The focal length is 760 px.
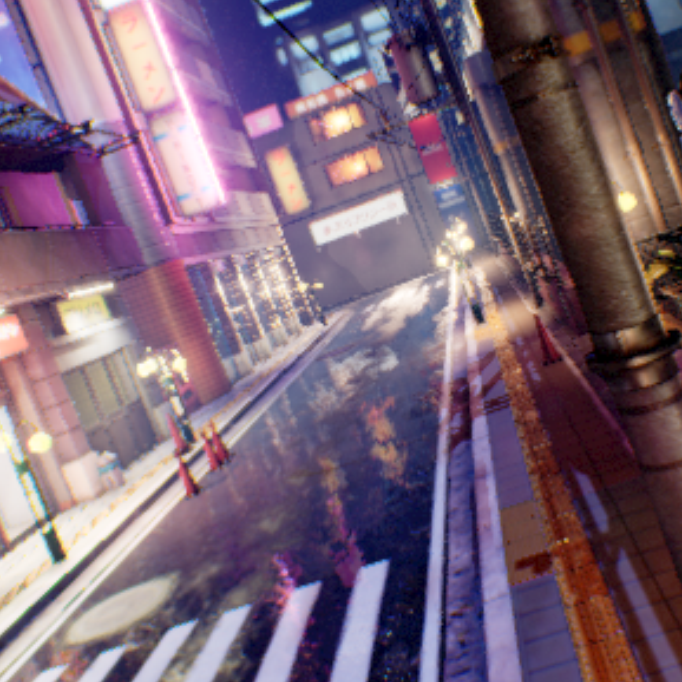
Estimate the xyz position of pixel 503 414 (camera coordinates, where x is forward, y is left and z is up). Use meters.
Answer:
(10.64, -2.35, -1.00)

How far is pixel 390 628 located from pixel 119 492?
1033cm

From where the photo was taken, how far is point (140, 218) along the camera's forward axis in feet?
76.5

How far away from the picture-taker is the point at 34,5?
887 inches

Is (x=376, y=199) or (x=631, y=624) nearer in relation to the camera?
(x=631, y=624)

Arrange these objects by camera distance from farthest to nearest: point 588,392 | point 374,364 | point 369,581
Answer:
1. point 374,364
2. point 588,392
3. point 369,581

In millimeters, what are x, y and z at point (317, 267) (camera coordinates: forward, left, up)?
(48306, 1302, 4862)

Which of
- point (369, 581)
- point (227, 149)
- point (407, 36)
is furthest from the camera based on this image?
point (227, 149)

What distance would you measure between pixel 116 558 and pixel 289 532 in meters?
3.45

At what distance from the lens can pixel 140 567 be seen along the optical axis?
11.2m

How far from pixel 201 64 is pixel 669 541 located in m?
34.8

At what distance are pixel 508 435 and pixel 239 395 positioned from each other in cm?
1421

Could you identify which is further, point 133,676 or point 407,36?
point 407,36

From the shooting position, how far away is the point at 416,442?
11.8m

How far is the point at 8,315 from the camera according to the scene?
602 inches

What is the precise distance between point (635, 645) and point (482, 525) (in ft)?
8.75

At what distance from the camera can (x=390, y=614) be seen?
6.92 m

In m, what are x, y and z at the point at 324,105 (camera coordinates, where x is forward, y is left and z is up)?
(46.23, 0.87, 14.86)

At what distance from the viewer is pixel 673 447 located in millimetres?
2151

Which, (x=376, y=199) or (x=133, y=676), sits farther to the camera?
(x=376, y=199)

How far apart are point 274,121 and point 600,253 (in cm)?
4699

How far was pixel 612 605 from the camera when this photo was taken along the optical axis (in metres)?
5.28

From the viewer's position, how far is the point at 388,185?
46.7 metres
